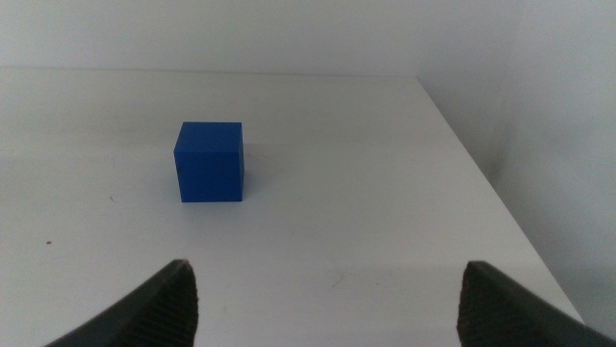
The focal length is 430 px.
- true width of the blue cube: 0.05 metres
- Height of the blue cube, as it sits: 0.05 metres
